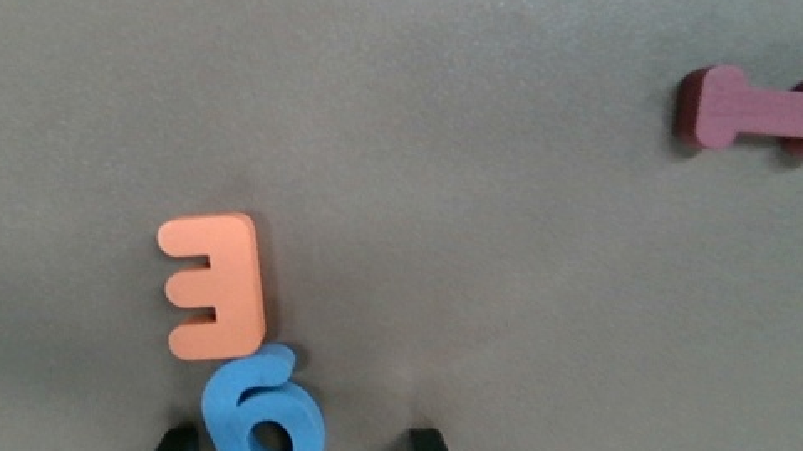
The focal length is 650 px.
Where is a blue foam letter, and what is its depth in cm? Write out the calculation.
Location: (248, 394)
Edge pixels: (216, 445), (315, 400)
Span in the image = √((315 − 216)² + (445 − 400)²) = 109 px
Real span ≈ 2.5 cm
Distance = focal length × real span / span in the image = 650 × 2.5 / 109 = 14.9 cm
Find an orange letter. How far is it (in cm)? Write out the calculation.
Location: (227, 287)
Edge pixels: (204, 214), (219, 358)
Span in the image = √((219 − 204)² + (358 − 214)²) = 145 px
Real span ≈ 3.2 cm
Distance = focal length × real span / span in the image = 650 × 3.2 / 145 = 14.3 cm
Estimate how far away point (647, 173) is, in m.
0.142
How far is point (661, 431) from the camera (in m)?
0.150
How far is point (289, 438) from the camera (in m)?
0.152
